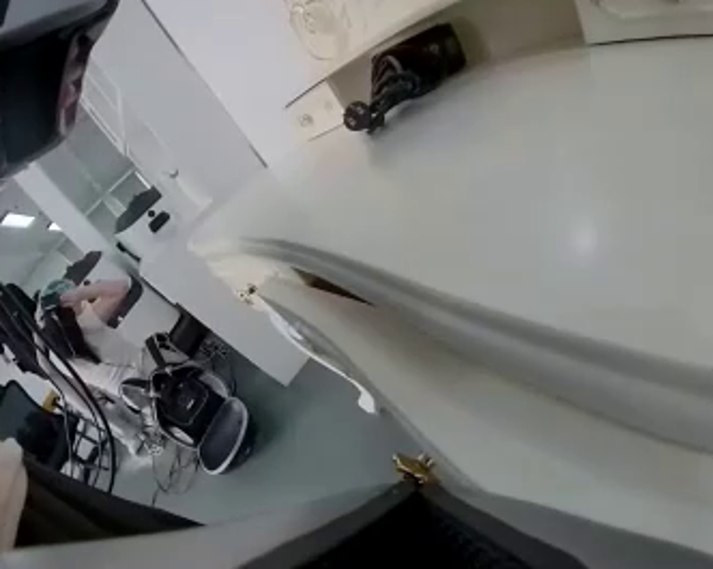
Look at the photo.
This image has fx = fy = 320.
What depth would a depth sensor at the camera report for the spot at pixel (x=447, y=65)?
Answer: 374 millimetres
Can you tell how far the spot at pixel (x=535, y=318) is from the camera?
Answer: 66 millimetres
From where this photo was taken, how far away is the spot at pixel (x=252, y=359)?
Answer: 1288 millimetres
